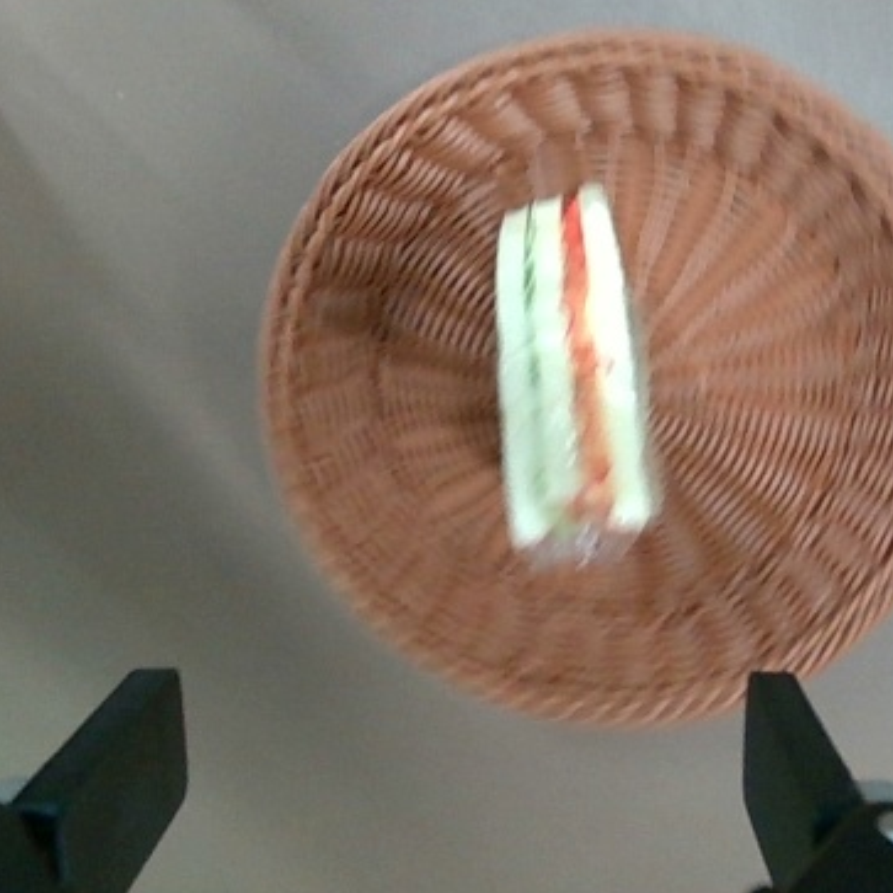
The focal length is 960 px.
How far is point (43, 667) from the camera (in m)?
0.502
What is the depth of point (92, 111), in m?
0.435
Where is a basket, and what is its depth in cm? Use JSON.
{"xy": [820, 343], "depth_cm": 41.6}
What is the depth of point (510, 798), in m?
0.496
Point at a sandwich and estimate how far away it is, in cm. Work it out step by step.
Pixel: (571, 380)
Endpoints: (497, 379), (644, 366)
Apparent size = √((644 - 497)² + (379 - 366)²) = 148 px
Physical size ≈ 5.5 cm
Depth = focal length × physical size / apparent size = 960 × 5.5 / 148 = 35.7 cm
